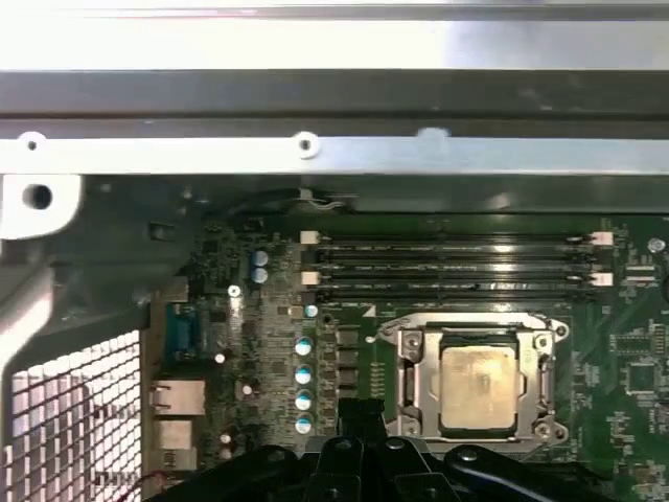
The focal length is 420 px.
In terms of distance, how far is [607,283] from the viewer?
204 mm

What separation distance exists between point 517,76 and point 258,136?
1.86 inches

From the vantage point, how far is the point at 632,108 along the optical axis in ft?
0.24

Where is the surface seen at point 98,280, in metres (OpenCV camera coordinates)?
(-0.065, 0.007, 0.115)

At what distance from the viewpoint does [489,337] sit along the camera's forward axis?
0.22m

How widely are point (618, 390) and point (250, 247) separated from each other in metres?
0.21

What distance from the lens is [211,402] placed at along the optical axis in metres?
0.21

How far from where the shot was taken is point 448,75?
0.07m

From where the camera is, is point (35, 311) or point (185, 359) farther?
point (185, 359)

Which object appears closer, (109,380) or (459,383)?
(109,380)

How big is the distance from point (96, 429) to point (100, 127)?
0.412 feet

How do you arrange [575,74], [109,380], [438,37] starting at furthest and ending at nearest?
1. [438,37]
2. [109,380]
3. [575,74]

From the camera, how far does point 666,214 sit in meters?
0.22

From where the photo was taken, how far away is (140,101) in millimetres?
74

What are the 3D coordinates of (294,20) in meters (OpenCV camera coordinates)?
(-0.023, -0.142, 0.248)

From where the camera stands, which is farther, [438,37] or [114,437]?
[438,37]

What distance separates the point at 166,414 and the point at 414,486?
147mm

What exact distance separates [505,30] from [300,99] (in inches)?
9.26

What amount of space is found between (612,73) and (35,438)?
169 mm

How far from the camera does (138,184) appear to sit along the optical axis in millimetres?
123

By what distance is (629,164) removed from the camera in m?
0.07

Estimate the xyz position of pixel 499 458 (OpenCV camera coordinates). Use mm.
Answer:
(42, 51, 104)

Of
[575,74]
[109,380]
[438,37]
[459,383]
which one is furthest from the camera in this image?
[438,37]
